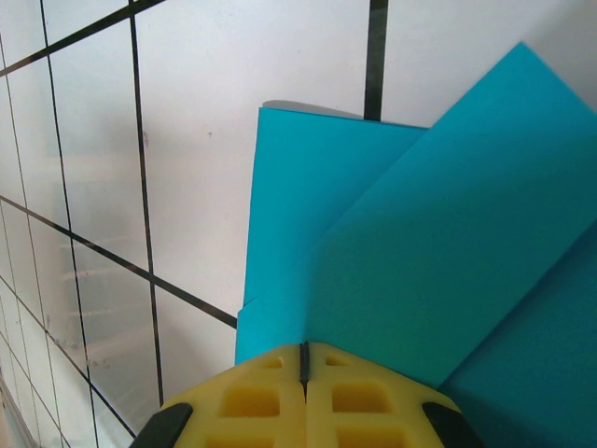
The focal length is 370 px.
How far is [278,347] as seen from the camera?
0.284 feet

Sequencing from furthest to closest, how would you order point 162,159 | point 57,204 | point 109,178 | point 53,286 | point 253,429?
point 53,286
point 57,204
point 109,178
point 162,159
point 253,429

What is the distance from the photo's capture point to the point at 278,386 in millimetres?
70

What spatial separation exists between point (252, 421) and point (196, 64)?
9.6 cm

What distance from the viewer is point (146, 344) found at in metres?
0.166

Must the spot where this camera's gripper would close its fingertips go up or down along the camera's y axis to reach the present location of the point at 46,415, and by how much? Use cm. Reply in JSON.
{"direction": "down", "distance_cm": 15.3}

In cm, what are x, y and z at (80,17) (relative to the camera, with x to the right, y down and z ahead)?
(-9.4, -9.1, 15.8)

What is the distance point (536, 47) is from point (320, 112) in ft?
0.134

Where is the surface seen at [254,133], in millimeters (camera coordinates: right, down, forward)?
(-11, -25, 96)

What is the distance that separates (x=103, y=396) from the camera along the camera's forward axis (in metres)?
0.225

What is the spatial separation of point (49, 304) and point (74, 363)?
5.2cm

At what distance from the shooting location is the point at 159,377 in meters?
0.162

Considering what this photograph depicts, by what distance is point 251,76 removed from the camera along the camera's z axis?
94 millimetres

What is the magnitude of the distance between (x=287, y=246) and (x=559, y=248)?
0.057 m

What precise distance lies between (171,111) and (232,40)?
0.037 meters

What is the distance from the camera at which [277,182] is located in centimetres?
9.1

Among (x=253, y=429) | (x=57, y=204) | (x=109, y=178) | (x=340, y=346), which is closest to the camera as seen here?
(x=253, y=429)

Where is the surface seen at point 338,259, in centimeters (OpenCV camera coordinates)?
(0.9, 0.7, 8.1)

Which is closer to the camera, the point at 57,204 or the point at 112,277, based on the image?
the point at 112,277

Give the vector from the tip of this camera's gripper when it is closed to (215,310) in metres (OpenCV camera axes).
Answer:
(-0.030, -0.007, 0.030)

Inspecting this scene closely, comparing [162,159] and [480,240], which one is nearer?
[480,240]

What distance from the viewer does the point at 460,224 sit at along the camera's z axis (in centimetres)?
6.2

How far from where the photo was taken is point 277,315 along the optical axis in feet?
0.323

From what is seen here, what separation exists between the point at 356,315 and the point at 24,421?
590 mm

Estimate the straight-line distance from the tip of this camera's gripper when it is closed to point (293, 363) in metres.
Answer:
0.017

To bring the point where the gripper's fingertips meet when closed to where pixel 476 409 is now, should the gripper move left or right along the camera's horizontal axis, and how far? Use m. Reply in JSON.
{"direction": "right", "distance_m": 0.031}

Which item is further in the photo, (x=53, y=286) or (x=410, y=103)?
(x=53, y=286)
